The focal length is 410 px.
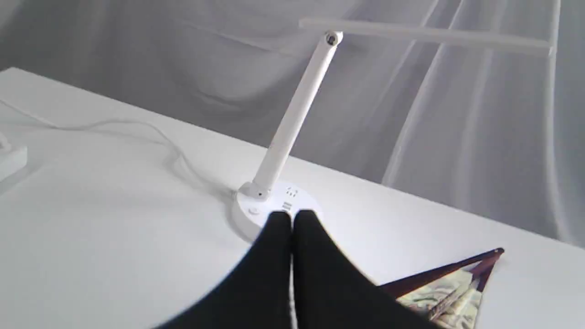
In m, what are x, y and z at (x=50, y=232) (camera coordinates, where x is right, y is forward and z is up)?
(-0.292, 0.512, -0.114)

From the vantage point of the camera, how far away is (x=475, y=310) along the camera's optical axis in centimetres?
62.1

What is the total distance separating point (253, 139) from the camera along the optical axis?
1703mm

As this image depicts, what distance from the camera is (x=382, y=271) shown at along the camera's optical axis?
636mm

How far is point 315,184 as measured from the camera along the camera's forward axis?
797mm

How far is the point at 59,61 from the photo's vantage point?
167.0 cm

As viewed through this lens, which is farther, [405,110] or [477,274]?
[405,110]

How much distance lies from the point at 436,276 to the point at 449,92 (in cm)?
98.5

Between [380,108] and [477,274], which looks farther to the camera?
[380,108]

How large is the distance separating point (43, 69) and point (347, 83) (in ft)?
4.04

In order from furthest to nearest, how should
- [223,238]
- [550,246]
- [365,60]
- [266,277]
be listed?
[365,60], [550,246], [223,238], [266,277]

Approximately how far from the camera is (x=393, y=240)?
2.344ft

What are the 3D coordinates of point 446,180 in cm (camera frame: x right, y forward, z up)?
(61.3, 159.4, -15.3)

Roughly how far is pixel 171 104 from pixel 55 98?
0.92 m

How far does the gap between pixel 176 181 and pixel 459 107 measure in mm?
1171

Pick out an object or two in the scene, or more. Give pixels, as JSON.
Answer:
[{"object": "white block", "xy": [11, 160]}]

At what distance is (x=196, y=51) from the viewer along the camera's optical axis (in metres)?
1.60

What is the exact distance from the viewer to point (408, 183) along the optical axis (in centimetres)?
163.0
